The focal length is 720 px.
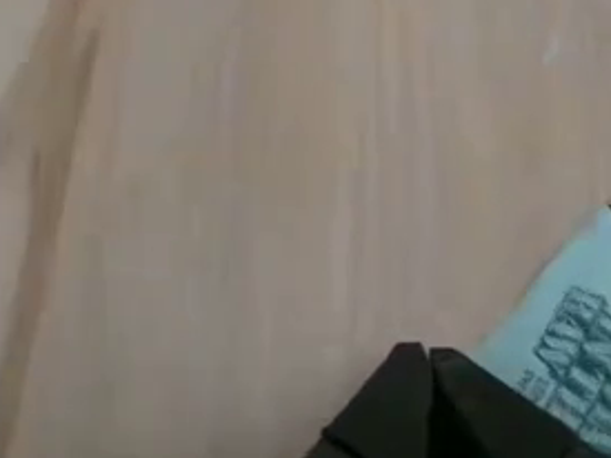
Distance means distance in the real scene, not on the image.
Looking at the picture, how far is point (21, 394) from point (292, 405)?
3.7cm

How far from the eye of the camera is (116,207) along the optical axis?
109mm

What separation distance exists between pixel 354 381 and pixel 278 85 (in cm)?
5.0

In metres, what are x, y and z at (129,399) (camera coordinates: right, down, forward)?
(-0.024, 0.023, 0.100)

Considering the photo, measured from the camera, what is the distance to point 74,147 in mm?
111

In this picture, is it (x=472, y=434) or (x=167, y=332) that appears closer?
(x=472, y=434)

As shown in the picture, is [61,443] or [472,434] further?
[61,443]

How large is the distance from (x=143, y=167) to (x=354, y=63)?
0.040 m

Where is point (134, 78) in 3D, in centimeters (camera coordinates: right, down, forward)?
(-2.7, -2.4, 11.6)

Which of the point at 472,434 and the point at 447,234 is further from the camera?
the point at 447,234

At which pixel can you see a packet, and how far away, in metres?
[541,372], 0.108 metres

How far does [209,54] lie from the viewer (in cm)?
12.0

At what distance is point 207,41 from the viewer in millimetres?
120

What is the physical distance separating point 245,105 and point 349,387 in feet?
0.157

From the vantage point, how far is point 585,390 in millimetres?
108

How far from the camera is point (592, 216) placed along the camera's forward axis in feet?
0.392

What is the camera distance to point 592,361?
110 millimetres

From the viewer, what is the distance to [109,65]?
0.116 metres
